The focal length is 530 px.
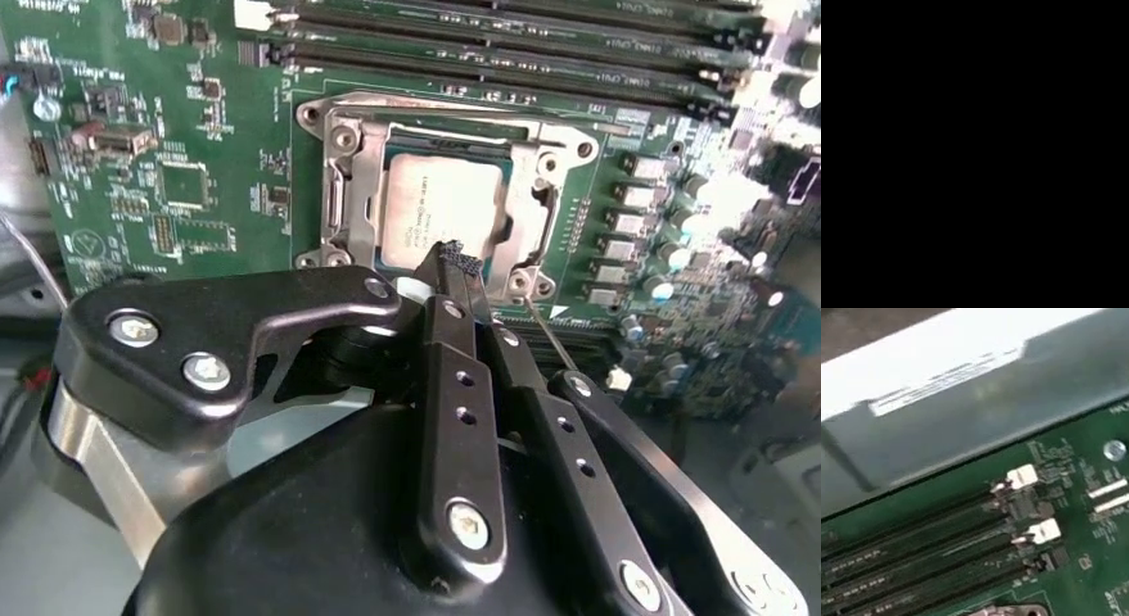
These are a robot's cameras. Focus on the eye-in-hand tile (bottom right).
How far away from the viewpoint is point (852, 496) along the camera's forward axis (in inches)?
7.07

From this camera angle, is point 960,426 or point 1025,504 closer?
point 960,426

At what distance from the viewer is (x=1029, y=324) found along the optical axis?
0.057m

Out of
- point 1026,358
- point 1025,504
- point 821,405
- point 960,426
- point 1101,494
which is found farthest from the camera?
point 1101,494

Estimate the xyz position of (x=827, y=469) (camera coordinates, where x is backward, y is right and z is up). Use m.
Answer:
(-0.126, -0.036, -0.002)

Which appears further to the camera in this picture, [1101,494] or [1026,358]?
[1101,494]

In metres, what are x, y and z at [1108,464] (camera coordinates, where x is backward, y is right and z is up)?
(-0.210, 0.050, -0.001)

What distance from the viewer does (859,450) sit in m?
0.125

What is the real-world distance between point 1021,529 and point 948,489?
31 mm

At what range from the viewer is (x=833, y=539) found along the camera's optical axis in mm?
194

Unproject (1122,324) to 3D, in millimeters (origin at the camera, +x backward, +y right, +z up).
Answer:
(-117, 30, 27)

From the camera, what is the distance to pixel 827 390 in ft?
0.177

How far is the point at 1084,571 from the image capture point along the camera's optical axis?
0.202 meters

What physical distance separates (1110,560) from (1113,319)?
0.382ft

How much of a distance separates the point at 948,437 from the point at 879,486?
4.2cm

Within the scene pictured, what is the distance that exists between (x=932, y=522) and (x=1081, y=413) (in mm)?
69

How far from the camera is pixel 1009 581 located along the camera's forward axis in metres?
0.194

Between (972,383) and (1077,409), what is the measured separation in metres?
0.103

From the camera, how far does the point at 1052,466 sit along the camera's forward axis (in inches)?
8.18

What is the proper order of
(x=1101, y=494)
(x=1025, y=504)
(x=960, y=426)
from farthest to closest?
(x=1101, y=494) → (x=1025, y=504) → (x=960, y=426)

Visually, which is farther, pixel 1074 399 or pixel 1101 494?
pixel 1101 494

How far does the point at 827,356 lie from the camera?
0.176 feet
